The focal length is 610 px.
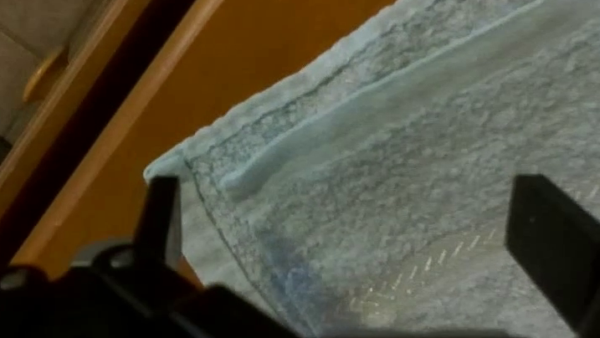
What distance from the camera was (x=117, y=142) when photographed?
199mm

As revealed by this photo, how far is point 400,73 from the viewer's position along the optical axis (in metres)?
0.195

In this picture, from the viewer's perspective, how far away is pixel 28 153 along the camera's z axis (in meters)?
0.306

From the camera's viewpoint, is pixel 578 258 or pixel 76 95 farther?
pixel 76 95

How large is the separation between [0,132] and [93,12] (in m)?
0.292

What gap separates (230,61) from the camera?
0.636 feet

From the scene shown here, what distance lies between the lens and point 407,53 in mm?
193

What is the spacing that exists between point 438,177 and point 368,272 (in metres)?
0.039

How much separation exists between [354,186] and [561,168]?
0.068m

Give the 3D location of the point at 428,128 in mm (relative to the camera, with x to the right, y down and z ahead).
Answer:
(41, -13, 201)

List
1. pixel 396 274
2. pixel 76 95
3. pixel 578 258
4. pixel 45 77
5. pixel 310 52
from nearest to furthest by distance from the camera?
pixel 578 258 < pixel 310 52 < pixel 396 274 < pixel 76 95 < pixel 45 77

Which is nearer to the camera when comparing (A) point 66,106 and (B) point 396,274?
(B) point 396,274

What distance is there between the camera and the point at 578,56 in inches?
7.90

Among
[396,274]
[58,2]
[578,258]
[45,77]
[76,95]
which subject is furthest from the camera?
[58,2]

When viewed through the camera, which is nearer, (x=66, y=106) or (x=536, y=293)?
(x=536, y=293)

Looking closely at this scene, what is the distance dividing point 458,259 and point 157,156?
107mm

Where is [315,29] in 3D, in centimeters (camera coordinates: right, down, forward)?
(0.5, -4.4, 19.3)

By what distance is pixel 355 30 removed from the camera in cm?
19.1

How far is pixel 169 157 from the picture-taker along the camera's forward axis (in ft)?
0.646

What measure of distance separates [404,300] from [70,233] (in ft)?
0.384

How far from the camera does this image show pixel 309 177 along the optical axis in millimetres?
202

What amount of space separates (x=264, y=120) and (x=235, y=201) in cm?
2.8

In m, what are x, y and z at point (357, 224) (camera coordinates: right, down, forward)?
(0.019, 0.018, 0.209)
